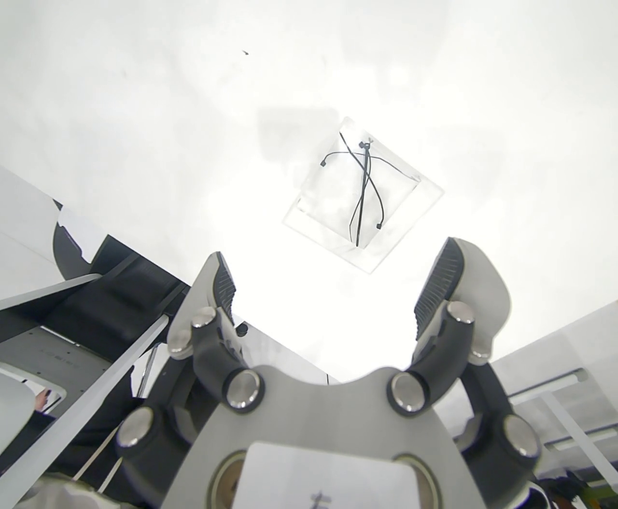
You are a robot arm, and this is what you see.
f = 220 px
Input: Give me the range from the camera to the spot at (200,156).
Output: Close to 197 millimeters.
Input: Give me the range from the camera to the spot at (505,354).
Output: Close to 288 millimeters.
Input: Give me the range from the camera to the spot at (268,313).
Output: Close to 274 millimeters.
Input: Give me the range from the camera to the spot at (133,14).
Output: Close to 155 millimeters.
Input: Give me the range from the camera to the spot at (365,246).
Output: Close to 230 millimeters.
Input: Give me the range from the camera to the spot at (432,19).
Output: Close to 151 millimeters.
